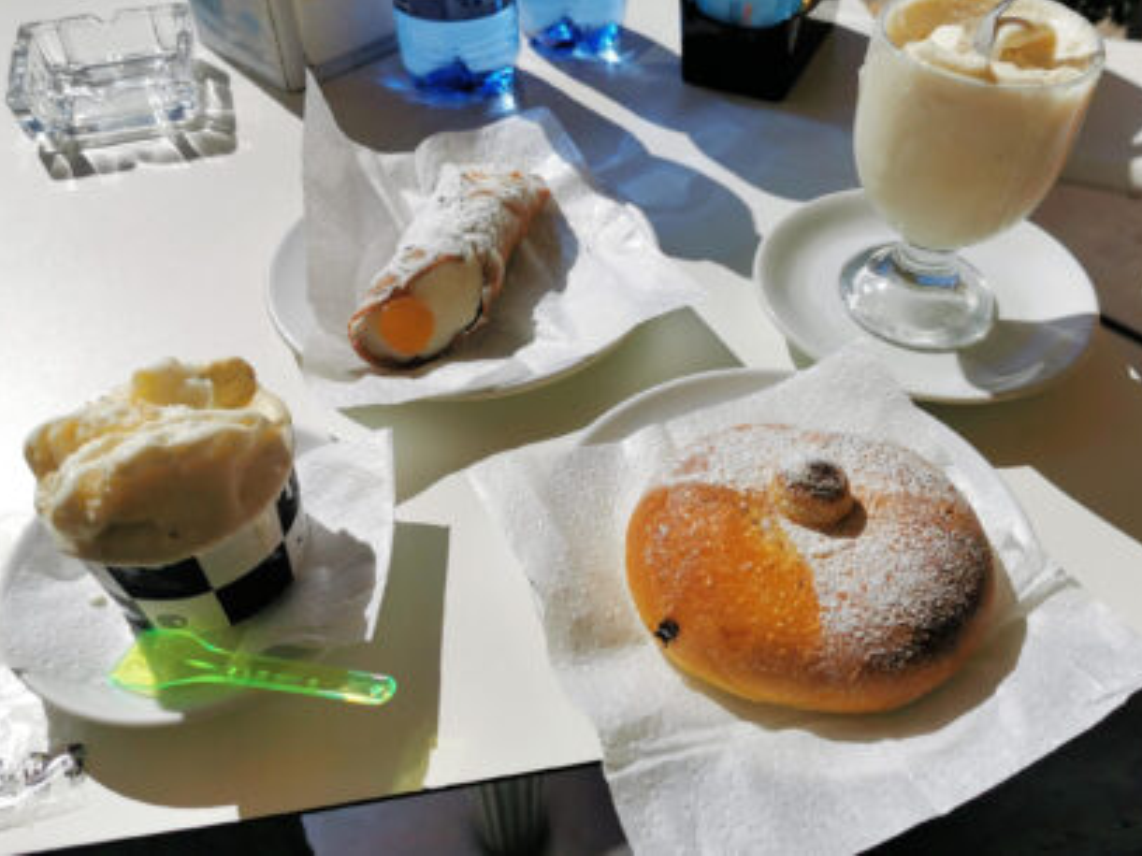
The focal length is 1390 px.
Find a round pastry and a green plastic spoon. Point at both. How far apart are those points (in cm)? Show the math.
Round pastry: at (809, 568), depth ≈ 45.4 cm
Green plastic spoon: at (237, 669), depth ≈ 43.9 cm
Difference in the image plane ≈ 18.5 cm
Depth difference = 45.4 - 43.9 = 1.5 cm
Straight-line distance = √(difference in the image plane² + depth difference²) = √(18.5² + 1.5²) = 18.6 cm
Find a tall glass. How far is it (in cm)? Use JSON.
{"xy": [952, 164], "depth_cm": 54.4}
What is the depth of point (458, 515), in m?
0.51
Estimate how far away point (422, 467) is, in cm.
53.0
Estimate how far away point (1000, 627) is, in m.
0.46
